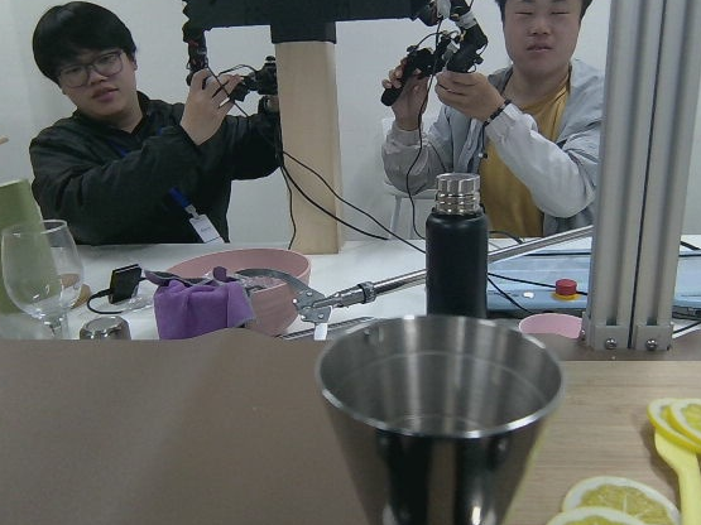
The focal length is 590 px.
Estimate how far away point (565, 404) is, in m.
0.394
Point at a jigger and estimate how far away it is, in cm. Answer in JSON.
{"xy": [441, 400], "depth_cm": 17.5}
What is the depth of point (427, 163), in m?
1.318
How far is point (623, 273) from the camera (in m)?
0.470
